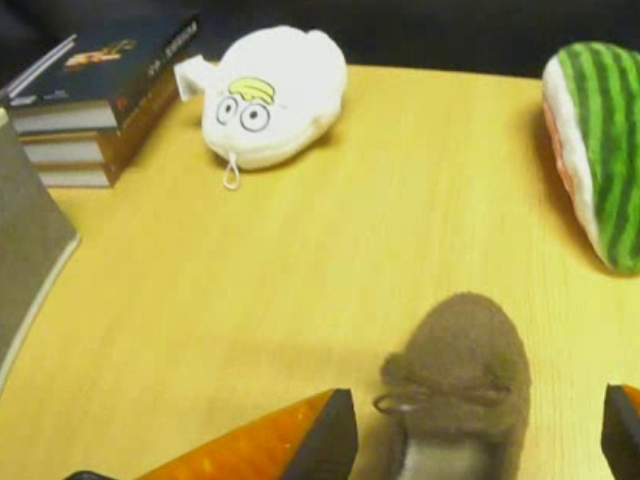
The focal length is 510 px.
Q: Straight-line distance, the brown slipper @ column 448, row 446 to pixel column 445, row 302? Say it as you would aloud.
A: Twelve centimetres
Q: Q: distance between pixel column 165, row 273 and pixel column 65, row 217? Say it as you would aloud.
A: Fourteen centimetres
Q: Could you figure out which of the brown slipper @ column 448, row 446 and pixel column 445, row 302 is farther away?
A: Pixel column 445, row 302
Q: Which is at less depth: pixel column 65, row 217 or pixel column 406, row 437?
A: Pixel column 406, row 437
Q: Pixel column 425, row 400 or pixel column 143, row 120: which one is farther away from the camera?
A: Pixel column 143, row 120
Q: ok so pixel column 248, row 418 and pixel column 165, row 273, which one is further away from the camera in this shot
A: Pixel column 165, row 273
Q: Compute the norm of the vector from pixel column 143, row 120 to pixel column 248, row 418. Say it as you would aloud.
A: Forty-four centimetres
